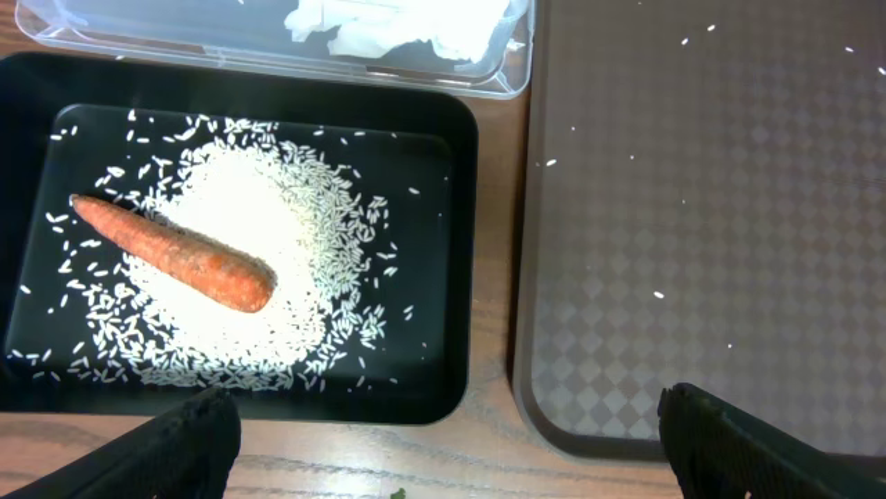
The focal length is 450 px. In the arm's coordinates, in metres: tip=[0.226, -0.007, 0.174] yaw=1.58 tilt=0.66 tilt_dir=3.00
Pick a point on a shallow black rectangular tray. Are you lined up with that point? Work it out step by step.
Shallow black rectangular tray: at (47, 82)
Where the gripper would land, going straight down: (408, 364)
Offset right in the picture: about -0.219 m
Offset up in the picture: about 0.160 m
Picture right, in the arm's axes = (cos(yaw), sin(yaw)) = (cos(1.58), sin(1.58)) = (-0.009, 1.000)
Picture up, in the arm's axes = (-sin(yaw), cos(yaw)) = (-1.000, -0.009)
Move = offset right * picture right + offset up * picture up = -0.219 * (-0.009, 1.000) + 0.160 * (-1.000, -0.009) = (-0.158, -0.220) m
Goal = tip + move = (0.226, -0.007) + (-0.158, -0.220) = (0.068, -0.227) m
Length of the move = sqrt((-0.158)^2 + (-0.220)^2) = 0.271 m
Lined up (within 0.02 m)? 0.271 >= 0.02, so no
